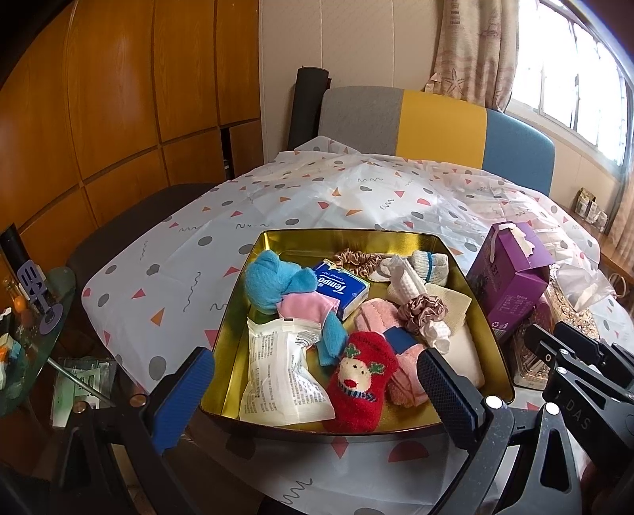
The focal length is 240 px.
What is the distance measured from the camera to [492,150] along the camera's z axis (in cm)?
70.3

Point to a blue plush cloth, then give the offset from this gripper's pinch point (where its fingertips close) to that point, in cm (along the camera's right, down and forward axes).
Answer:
(274, 285), offset (-4.2, -2.5, 12.0)

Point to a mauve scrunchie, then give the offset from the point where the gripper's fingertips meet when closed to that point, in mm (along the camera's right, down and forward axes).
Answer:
(422, 313), offset (101, 0, 81)

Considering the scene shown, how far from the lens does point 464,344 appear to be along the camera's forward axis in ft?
0.756

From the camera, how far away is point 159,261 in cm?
39.5

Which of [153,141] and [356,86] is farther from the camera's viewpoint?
[356,86]

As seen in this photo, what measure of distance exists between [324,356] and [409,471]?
144 mm

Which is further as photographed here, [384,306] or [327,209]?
[327,209]

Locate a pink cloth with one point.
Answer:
(305, 307)

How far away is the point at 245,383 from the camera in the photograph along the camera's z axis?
22.8 centimetres

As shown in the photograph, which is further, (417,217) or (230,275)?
(417,217)

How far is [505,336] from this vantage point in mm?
235

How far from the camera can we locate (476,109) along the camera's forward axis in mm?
671

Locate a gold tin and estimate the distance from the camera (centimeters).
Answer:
(349,234), 36.0 centimeters

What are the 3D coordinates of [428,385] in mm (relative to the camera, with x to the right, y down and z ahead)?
(50, 48, 92)

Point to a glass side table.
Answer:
[36, 317]

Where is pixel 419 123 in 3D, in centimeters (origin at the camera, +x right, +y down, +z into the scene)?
(43.5, -63.5, 79.8)

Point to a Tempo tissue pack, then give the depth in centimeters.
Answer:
(343,287), 28.7 centimeters

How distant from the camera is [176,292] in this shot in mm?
331

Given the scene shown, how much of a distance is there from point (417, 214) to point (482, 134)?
0.664 metres

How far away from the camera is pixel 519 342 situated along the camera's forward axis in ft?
0.697

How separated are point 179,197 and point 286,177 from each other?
354 millimetres

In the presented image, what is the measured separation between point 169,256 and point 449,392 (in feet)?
1.564
